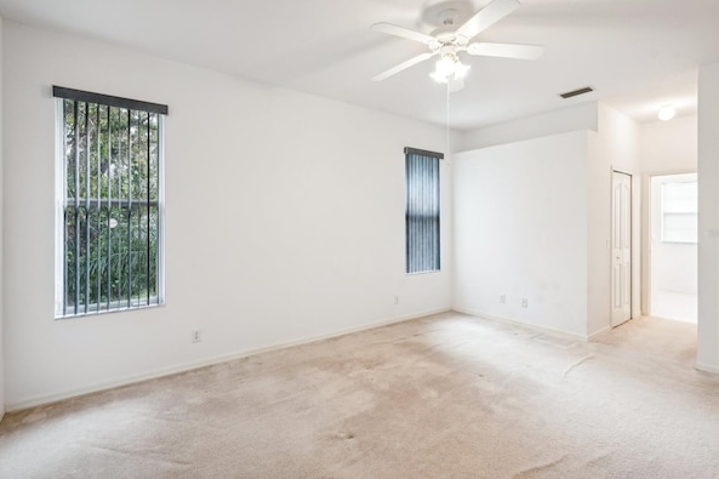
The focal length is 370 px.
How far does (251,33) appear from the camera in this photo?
2.89 metres

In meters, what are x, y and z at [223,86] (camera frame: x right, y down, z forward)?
(-1.35, -1.53, 3.66)

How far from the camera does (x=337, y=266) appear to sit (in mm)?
4569

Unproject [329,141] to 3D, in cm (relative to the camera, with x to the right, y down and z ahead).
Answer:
(-37, -120, 446)

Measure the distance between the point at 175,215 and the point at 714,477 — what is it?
164 inches

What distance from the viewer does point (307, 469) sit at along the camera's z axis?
6.84 feet

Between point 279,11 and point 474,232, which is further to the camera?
point 474,232

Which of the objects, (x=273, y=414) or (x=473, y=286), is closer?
(x=273, y=414)

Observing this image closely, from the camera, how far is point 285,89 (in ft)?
13.4

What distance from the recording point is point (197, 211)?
139 inches

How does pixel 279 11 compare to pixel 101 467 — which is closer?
pixel 101 467

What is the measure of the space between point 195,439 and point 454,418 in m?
1.71

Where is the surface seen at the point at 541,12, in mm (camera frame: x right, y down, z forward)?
(1278, -1594, 2539)

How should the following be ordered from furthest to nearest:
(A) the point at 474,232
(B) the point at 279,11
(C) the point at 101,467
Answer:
(A) the point at 474,232 → (B) the point at 279,11 → (C) the point at 101,467

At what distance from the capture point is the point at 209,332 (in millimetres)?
3628

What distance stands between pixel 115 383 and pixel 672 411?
433cm

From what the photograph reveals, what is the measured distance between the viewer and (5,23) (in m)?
2.68

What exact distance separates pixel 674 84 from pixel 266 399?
16.7ft

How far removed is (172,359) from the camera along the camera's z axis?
3423 millimetres

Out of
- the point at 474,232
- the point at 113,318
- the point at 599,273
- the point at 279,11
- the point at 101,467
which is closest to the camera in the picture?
the point at 101,467

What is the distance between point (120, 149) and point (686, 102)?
619 centimetres

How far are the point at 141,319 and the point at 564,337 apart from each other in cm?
454

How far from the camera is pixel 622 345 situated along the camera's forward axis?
13.6 feet
